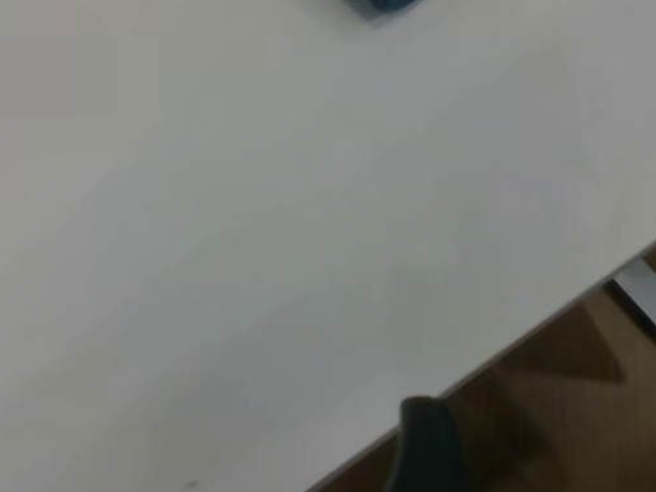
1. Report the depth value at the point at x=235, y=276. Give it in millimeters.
Approximately 428 millimeters.
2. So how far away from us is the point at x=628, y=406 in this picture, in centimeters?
It's roughly 129.1 centimeters from the lens.
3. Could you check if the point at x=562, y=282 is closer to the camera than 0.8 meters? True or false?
True.
